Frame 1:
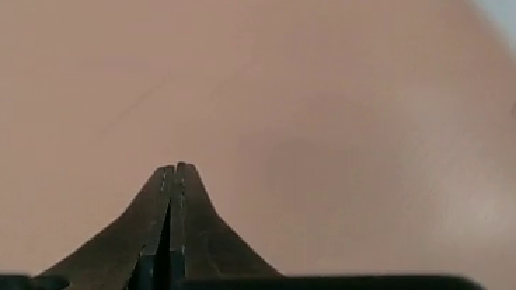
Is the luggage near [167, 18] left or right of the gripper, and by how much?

Left 8 mm

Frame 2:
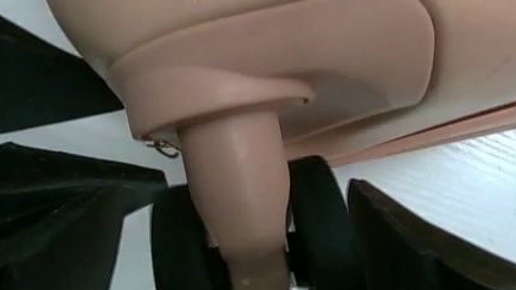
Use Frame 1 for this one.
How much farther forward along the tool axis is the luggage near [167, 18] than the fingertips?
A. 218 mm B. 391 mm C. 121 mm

C. 121 mm

